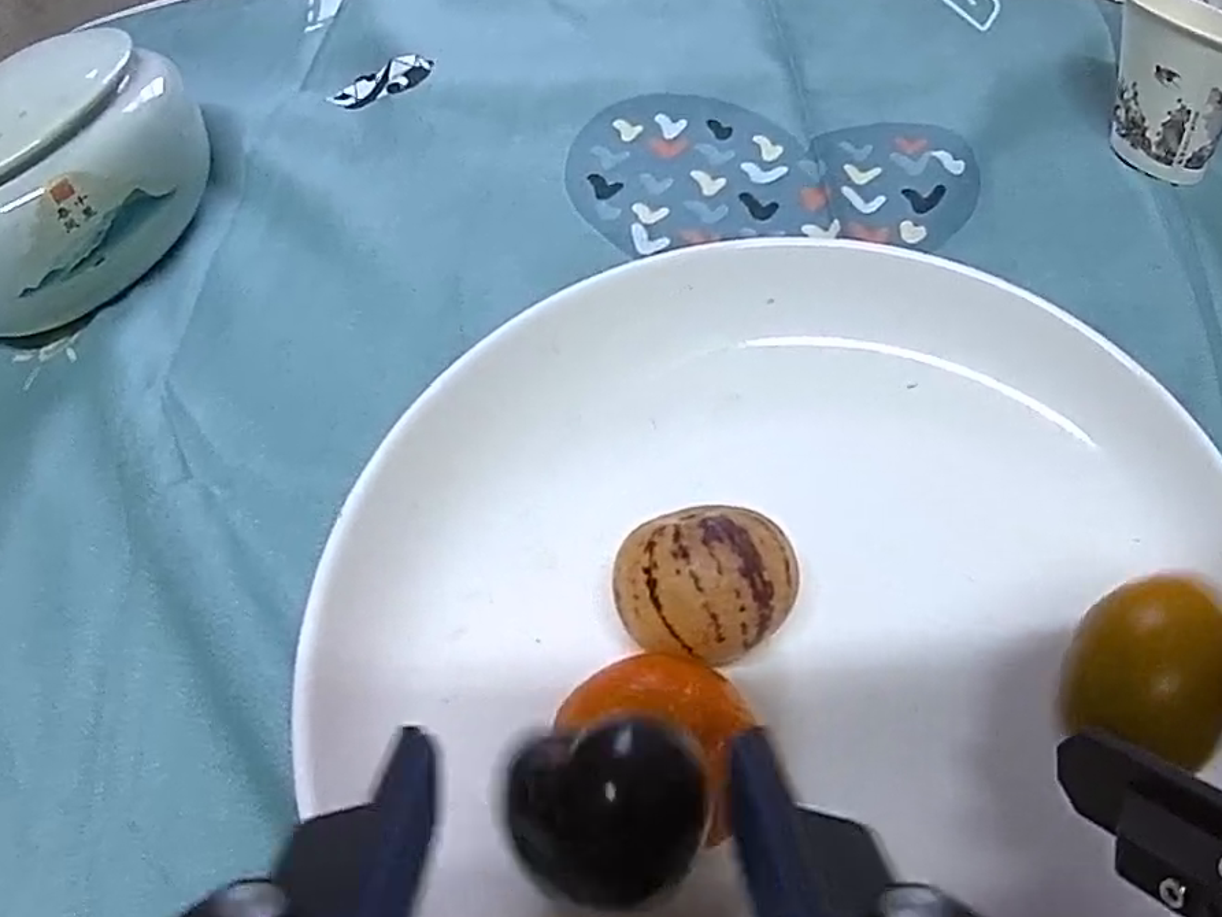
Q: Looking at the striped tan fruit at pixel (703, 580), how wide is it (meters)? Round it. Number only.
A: 0.04
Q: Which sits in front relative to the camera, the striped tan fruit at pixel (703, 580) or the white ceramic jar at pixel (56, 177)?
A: striped tan fruit
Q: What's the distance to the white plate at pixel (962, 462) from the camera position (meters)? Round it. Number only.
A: 0.23
